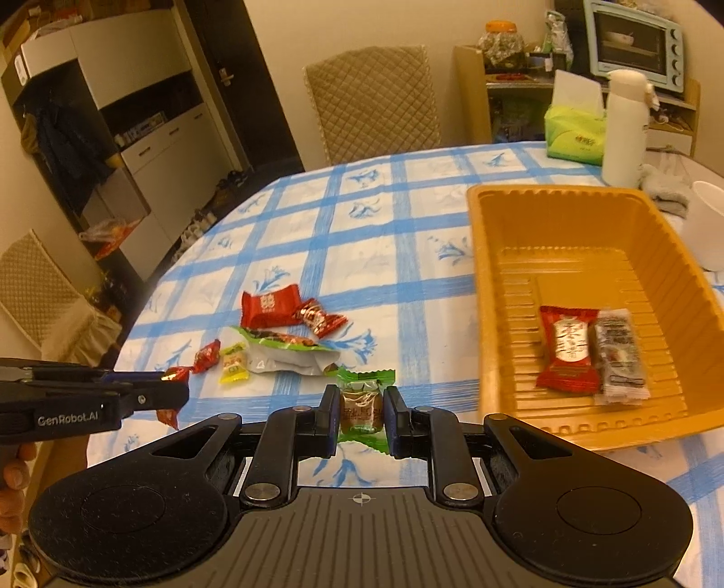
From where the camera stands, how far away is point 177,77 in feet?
6.83

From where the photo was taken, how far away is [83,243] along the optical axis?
1.64 metres

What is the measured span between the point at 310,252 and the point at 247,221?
19.5 cm

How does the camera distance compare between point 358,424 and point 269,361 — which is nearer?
point 358,424

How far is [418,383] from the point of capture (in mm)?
265

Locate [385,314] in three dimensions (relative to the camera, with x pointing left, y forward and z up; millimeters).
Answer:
(-23, 324, -1)

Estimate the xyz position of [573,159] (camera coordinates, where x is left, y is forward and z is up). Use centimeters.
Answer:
(-36.2, 45.2, 26.2)

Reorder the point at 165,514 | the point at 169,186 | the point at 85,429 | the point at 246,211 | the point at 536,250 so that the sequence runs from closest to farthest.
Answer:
the point at 165,514 → the point at 85,429 → the point at 536,250 → the point at 246,211 → the point at 169,186

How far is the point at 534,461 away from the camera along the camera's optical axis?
2.46 inches

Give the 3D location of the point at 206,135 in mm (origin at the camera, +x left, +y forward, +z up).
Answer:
(1364, 2458, 1556)

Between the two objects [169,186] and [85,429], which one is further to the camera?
[169,186]

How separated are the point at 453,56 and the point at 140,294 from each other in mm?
2256

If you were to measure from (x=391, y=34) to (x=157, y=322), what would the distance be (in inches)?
49.58

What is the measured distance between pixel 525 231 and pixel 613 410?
0.677ft

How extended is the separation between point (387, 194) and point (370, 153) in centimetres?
76.7

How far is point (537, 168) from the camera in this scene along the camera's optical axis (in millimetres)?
460

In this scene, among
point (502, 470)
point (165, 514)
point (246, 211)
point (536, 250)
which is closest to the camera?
point (165, 514)

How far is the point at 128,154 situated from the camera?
1666mm

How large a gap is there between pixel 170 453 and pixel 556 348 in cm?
24.3

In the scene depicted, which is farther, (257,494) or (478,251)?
(478,251)

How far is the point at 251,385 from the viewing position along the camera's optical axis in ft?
1.00

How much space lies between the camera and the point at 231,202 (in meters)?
2.62

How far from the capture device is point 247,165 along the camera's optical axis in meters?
3.01
